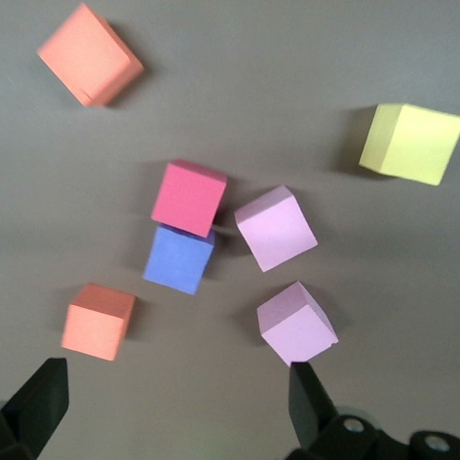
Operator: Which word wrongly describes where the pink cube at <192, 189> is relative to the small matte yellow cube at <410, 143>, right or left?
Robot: right
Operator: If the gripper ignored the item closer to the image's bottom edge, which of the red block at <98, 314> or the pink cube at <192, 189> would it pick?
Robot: the pink cube
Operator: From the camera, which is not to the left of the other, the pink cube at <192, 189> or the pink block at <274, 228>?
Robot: the pink block
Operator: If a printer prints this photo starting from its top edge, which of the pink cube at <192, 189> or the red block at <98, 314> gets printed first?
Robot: the pink cube
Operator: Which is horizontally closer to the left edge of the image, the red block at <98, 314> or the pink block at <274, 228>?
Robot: the red block
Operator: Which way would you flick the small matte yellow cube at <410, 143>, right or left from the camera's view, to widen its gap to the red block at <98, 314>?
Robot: right
